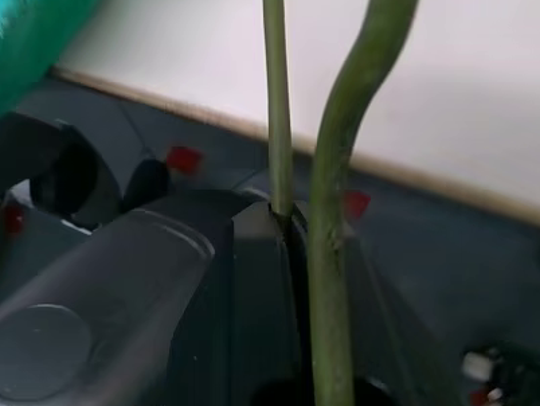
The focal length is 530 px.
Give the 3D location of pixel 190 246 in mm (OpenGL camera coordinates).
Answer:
(-50, -27, -332)

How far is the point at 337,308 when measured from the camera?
0.06 metres

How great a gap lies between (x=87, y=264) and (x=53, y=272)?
0.065 ft

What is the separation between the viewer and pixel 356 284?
0.07m

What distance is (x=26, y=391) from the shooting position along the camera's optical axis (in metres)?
0.24

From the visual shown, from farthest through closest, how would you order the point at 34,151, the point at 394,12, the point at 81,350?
the point at 34,151, the point at 81,350, the point at 394,12

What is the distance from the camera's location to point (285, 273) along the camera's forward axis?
2.83 inches

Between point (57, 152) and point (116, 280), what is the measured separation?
0.36 meters

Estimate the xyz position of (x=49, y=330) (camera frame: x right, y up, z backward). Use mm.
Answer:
(-110, -64, -261)

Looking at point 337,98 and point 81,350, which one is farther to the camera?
point 81,350

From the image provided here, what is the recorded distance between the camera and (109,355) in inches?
10.35

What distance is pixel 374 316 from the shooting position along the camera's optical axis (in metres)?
0.07

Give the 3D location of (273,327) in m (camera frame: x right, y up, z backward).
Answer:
(0.000, -0.015, -0.064)

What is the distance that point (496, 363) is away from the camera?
0.78 metres

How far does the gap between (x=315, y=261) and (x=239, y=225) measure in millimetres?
19

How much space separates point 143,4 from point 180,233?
0.17 meters

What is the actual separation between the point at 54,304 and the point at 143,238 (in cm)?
6.9

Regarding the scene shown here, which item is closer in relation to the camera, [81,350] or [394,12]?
[394,12]

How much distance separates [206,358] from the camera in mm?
62

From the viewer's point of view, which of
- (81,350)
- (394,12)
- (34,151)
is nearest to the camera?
(394,12)

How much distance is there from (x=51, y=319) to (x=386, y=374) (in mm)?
242

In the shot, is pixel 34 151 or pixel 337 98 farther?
pixel 34 151

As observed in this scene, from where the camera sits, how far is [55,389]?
24.2cm
